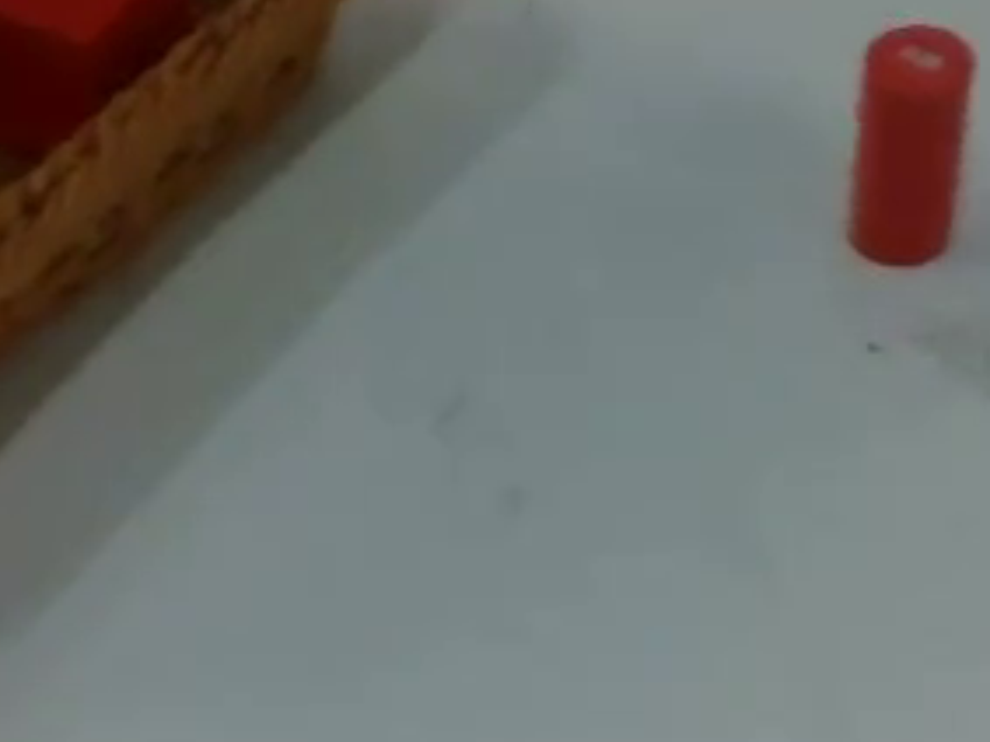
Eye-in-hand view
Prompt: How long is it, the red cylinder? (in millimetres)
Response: 65

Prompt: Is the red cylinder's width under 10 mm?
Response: no

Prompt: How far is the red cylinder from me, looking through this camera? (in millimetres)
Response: 544

